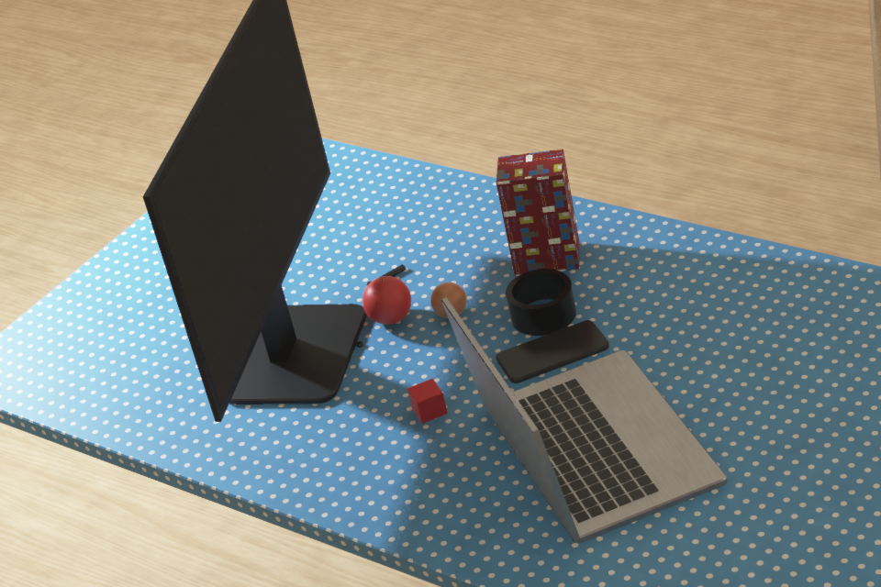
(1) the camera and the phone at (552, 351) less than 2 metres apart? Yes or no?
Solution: no
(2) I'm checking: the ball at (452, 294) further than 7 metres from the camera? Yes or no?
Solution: no
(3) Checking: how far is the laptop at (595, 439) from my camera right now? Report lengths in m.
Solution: around 2.64 metres
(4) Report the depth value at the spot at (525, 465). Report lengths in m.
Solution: around 2.61 metres
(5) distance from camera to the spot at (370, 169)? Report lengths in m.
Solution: around 3.30 metres
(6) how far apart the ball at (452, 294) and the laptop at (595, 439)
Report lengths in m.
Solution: around 0.37 metres
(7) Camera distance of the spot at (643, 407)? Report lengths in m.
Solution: around 2.68 metres
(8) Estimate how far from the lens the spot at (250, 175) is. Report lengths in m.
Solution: around 2.75 metres
